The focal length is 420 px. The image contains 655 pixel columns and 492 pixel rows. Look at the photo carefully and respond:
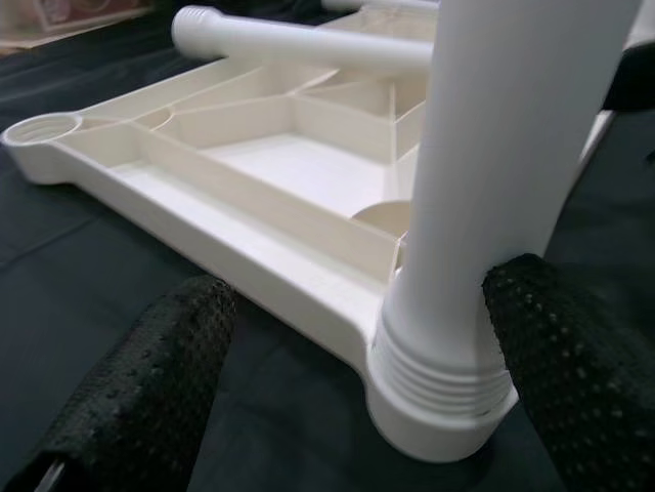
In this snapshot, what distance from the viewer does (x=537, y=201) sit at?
3.53 inches

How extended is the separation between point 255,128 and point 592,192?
9.99 inches

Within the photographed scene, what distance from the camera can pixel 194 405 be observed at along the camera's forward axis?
73 mm

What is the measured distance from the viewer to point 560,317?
70 millimetres

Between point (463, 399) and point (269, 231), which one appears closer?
point (463, 399)

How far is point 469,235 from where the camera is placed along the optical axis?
95mm

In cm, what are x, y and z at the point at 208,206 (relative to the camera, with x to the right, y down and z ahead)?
(-7.9, -2.6, 27.0)

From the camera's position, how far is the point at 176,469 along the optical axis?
2.59 inches

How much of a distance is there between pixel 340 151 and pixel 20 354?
235 mm

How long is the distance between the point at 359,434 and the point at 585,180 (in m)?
0.249

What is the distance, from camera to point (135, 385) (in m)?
0.060

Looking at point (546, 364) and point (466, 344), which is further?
point (466, 344)

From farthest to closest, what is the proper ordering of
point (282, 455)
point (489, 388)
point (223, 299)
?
point (282, 455), point (489, 388), point (223, 299)

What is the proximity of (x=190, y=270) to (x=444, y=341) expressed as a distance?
0.534 feet

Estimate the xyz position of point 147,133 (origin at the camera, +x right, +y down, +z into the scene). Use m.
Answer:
(-0.129, -0.081, 0.296)

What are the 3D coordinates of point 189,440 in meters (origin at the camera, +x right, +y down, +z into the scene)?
(-0.023, 0.033, 0.070)

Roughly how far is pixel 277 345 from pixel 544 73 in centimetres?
15.7

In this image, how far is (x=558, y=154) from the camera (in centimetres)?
8.5

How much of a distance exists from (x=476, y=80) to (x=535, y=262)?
0.131 ft

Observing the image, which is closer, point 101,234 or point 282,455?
point 282,455

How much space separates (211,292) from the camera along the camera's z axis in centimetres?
8.7

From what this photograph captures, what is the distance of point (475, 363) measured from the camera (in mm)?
115

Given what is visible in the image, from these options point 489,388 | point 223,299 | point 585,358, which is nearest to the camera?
point 585,358
